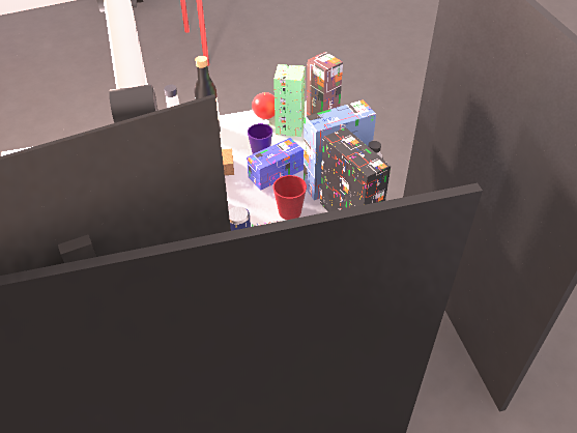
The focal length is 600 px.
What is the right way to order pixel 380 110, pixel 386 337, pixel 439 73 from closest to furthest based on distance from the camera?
pixel 386 337 < pixel 439 73 < pixel 380 110

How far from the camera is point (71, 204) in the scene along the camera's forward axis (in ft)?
3.278

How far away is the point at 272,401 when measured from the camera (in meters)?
1.397

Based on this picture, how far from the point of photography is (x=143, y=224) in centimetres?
110.3

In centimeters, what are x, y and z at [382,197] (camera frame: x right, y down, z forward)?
(21.0, -4.3, 134.0)

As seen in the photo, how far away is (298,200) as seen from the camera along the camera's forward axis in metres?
1.410

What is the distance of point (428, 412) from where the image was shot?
5.920 feet

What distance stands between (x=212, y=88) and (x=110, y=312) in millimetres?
778

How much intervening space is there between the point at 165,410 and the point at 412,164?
1.226 m

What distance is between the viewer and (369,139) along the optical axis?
1445mm

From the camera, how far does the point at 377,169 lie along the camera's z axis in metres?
1.273

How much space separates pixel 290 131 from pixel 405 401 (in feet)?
2.607

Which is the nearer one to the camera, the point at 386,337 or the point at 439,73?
the point at 386,337

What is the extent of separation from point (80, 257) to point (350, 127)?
0.677 metres

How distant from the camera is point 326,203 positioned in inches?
57.88

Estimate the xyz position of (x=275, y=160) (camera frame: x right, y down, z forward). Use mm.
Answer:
(-34, -142, 1511)

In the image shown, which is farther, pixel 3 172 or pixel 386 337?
pixel 386 337

